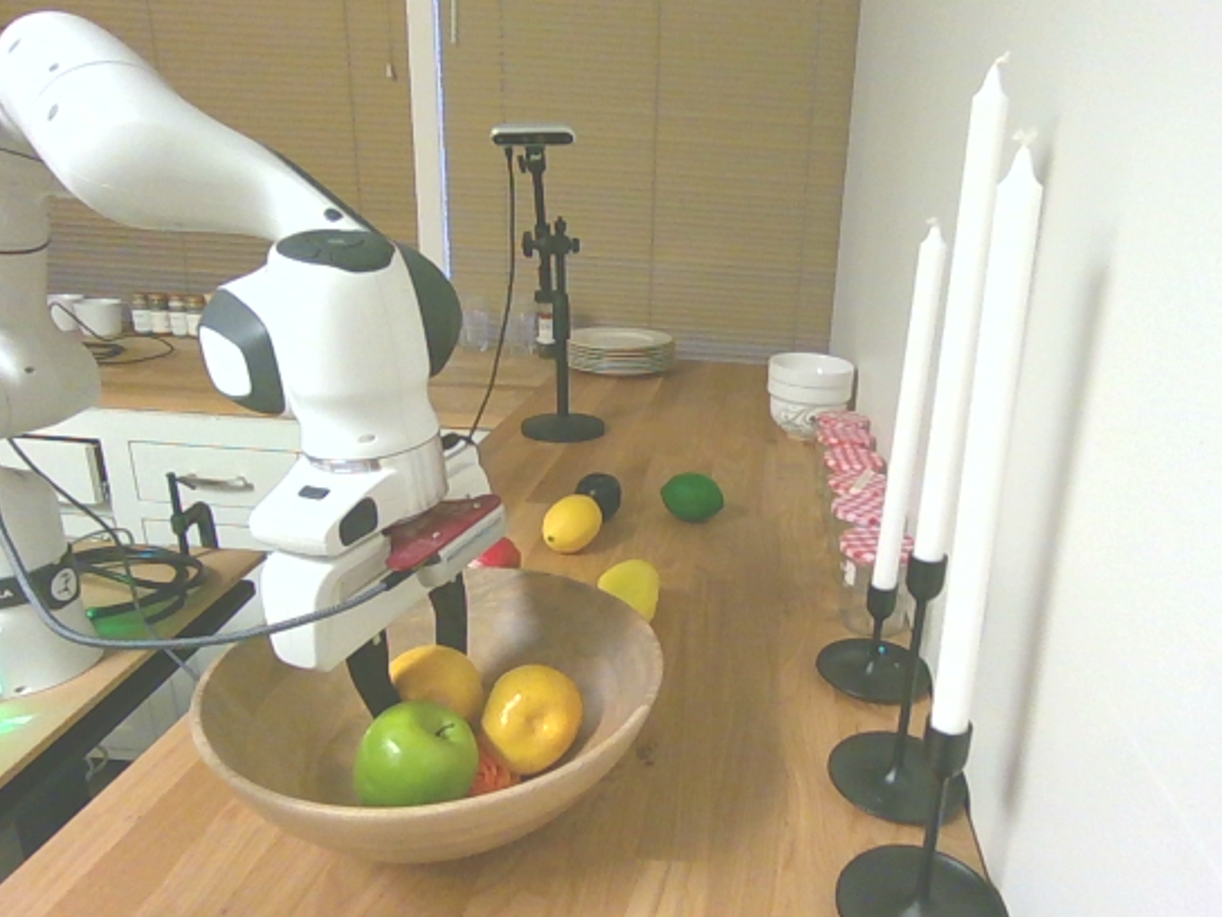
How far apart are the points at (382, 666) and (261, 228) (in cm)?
37.1
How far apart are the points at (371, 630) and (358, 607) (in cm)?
3.1
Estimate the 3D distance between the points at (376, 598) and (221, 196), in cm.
35.0
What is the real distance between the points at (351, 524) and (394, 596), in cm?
8.3
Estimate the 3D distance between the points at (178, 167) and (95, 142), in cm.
5.3
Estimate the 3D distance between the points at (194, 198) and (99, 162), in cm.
6.2
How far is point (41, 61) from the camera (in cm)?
63.7
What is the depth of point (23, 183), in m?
0.75
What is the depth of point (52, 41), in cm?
64.6
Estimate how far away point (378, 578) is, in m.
0.58
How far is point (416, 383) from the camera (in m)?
0.56
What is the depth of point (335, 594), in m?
0.55
